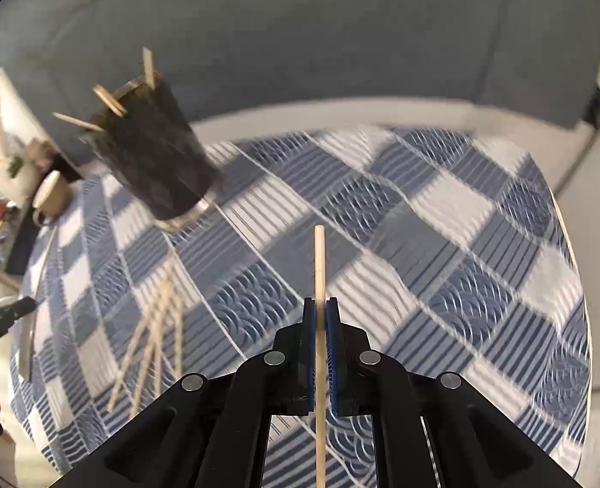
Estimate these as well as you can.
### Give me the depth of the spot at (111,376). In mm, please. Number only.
224

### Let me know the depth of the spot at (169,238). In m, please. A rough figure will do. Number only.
0.30

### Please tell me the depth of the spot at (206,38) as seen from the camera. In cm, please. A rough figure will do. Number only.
26

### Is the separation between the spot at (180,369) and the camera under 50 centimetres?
Yes.

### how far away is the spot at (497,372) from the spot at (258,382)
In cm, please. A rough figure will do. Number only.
22

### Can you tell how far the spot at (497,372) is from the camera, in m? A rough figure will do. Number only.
0.16

